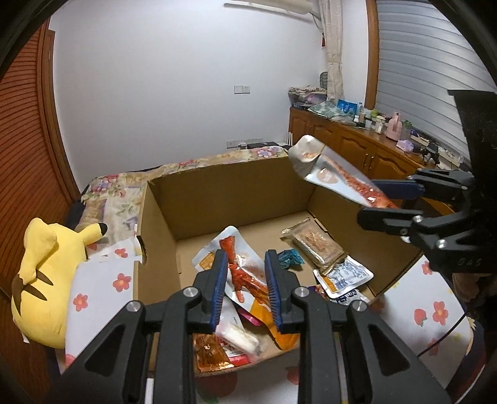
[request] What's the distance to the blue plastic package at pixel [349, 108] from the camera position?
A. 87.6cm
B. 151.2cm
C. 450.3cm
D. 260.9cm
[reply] B. 151.2cm
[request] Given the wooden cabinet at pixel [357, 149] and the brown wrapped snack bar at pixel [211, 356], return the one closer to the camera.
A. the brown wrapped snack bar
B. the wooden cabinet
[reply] A. the brown wrapped snack bar
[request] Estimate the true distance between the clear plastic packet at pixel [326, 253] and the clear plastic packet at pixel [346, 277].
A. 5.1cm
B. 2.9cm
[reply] A. 5.1cm
